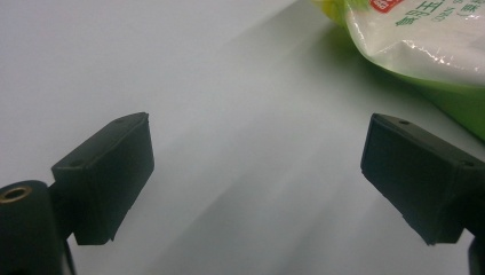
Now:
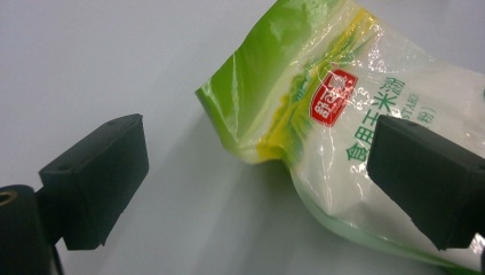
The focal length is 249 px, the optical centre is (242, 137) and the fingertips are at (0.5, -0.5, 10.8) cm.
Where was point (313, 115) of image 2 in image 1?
[372, 5]
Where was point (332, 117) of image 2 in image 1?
[388, 8]
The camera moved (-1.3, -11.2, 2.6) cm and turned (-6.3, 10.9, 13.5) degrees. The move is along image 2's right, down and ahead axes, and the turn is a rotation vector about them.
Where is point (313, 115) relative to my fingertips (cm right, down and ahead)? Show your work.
Same point in image 1: (372, 5)
Lens distortion: small
Corrected for the turn = (372, 5) rotated by (6.3, -10.9, -13.5) degrees = (287, -44)
Parallax in y = -44 − 115 = -159 px
Pixels from centre = -44 − 137 = -181 px
Depth = (focal length × move down − pixels from centre × move ahead) ÷ parallax = (249 × (-11.2) − (-181) × 2.6) ÷ (-159) = (-2788.8 − (-470.6)) ÷ (-159) = -2318.2 ÷ (-159) = 14.6 cm
Right of the camera = (x − centre x) × depth ÷ focal length = (313 − 242) × 14.6 ÷ 249 = 4.2 cm
Down from the camera = (y − centre y) × depth ÷ focal length = (115 − 137) × 14.6 ÷ 249 = -1.3 cm
Offset = (right, down, depth) − fingertips = (4.2, -1.3, 14.6) − (0.5, -0.5, 10.8) = (3.7, -0.8, 3.8) cm
If I closed now, would that point be between the fingertips? no
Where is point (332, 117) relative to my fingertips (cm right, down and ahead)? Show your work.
Same point in image 1: (388, 8)
Lens distortion: small
Corrected for the turn = (388, 8) rotated by (6.3, -10.9, -13.5) degrees = (302, -42)
Parallax in y = -42 − 117 = -159 px
Pixels from centre = -42 − 137 = -179 px
Depth = (focal length × move down − pixels from centre × move ahead) ÷ parallax = (249 × (-11.2) − (-179) × 2.6) ÷ (-159) = (-2788.8 − (-465.4)) ÷ (-159) = -2323.4 ÷ (-159) = 14.6 cm
Right of the camera = (x − centre x) × depth ÷ focal length = (332 − 242) × 14.6 ÷ 249 = 5.3 cm
Down from the camera = (y − centre y) × depth ÷ focal length = (117 − 137) × 14.6 ÷ 249 = -1.2 cm
Offset = (right, down, depth) − fingertips = (5.3, -1.2, 14.6) − (0.5, -0.5, 10.8) = (4.8, -0.7, 3.8) cm
If I closed now, would that point be between the fingertips? no
